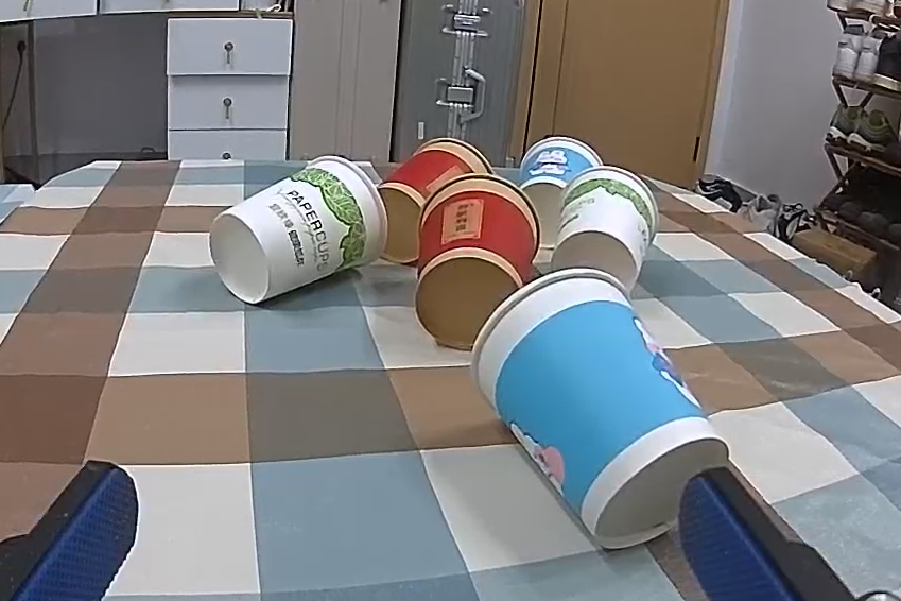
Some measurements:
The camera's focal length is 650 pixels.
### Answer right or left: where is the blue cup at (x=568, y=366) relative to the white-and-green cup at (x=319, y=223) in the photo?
right

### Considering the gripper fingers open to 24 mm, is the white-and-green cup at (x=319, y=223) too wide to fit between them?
yep

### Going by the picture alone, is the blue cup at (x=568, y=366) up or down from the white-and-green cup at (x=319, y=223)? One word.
down

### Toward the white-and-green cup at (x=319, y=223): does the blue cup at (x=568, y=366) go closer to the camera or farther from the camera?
farther

